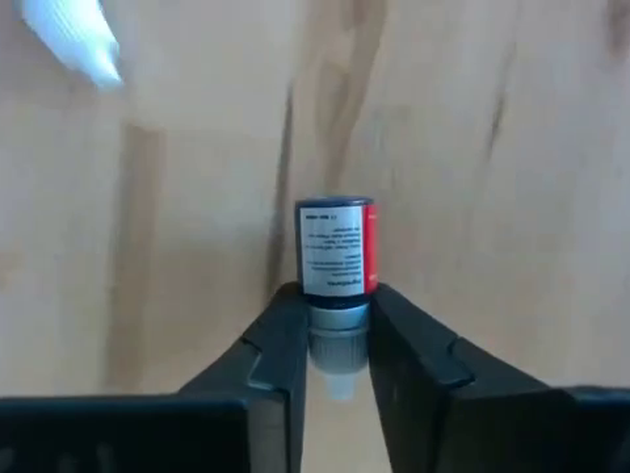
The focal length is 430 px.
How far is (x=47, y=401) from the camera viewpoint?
0.113 ft

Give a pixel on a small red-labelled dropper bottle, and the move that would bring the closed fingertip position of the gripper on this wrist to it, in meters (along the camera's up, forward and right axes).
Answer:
(336, 250), offset (0.015, -0.018, -0.003)

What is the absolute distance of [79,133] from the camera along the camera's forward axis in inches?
4.51

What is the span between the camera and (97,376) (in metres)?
0.120

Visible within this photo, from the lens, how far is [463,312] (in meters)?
0.120

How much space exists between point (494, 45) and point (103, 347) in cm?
13.6

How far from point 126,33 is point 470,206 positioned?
10.4 centimetres

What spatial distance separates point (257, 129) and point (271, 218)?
0.96 inches

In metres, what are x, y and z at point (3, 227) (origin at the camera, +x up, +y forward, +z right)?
(0.002, 0.116, -0.087)

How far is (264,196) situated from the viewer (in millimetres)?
117

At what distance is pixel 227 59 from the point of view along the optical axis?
0.114 metres

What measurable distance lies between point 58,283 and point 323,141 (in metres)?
0.084

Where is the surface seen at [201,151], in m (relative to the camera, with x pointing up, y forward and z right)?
(0.023, 0.116, -0.031)

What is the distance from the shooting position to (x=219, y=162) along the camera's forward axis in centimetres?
11.6

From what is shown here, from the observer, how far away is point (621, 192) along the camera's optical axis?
11.8 cm
